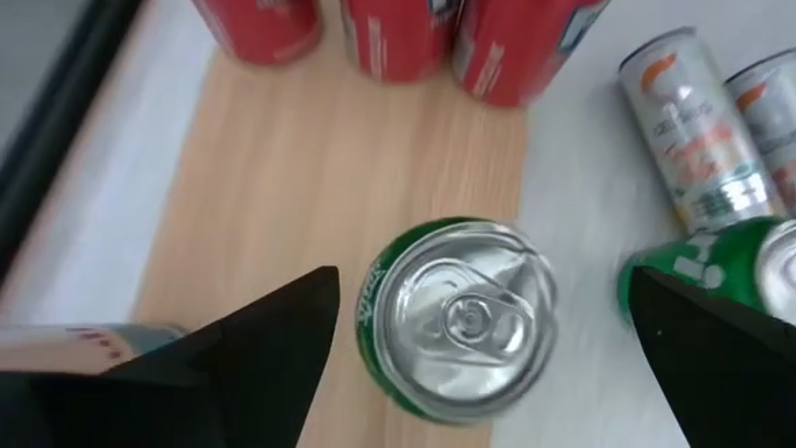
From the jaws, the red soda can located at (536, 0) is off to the right as seen in the photo.
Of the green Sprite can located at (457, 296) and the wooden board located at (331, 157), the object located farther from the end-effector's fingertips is the wooden board.
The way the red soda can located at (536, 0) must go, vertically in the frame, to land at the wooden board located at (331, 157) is down.
